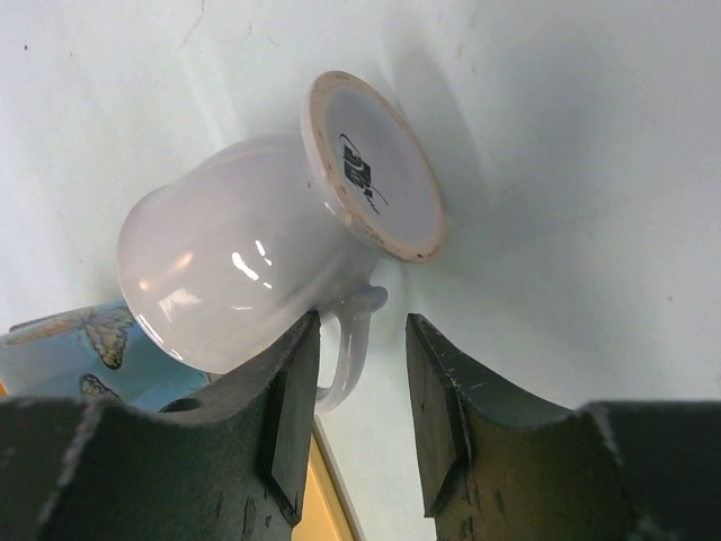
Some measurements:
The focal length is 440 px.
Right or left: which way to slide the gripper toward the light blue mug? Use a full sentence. Horizontally, the light blue mug is offset from the gripper to the left.
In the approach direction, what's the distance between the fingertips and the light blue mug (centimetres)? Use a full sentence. The fingertips would come level with the light blue mug after a forward move of 0.8 cm.
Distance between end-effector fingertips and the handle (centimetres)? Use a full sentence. The distance separating the handle from the fingertips is 0.8 cm.
